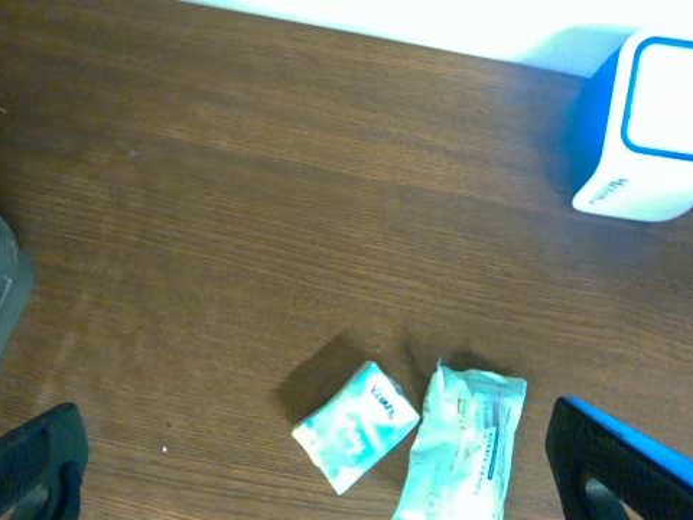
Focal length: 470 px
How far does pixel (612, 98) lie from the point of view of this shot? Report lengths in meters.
0.364m

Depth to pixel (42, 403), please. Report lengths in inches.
12.9in

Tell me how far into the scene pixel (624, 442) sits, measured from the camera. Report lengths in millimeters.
77mm

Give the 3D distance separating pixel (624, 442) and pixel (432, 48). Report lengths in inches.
17.6in

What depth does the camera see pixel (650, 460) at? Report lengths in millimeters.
71mm

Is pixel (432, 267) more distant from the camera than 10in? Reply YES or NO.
YES

